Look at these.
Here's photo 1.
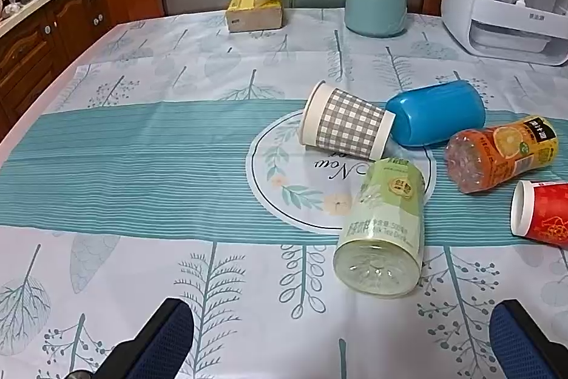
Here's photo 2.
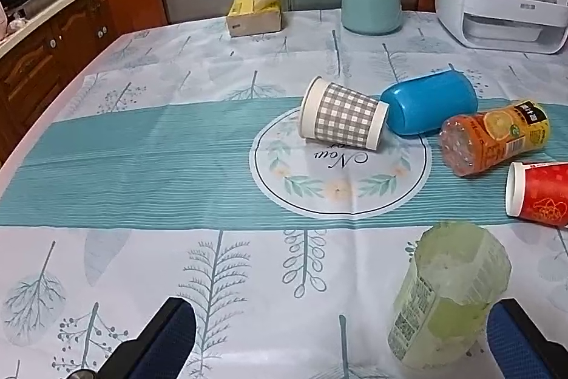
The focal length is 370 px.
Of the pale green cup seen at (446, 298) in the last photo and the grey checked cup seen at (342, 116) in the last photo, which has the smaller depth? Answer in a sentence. The nearer to the camera, of the pale green cup seen at (446, 298) in the last photo and the grey checked cup seen at (342, 116) in the last photo, is the pale green cup.
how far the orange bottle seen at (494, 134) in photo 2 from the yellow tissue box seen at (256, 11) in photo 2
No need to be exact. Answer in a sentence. The Euclidean distance from the orange bottle seen at (494, 134) in photo 2 to the yellow tissue box seen at (256, 11) in photo 2 measures 0.51 m.
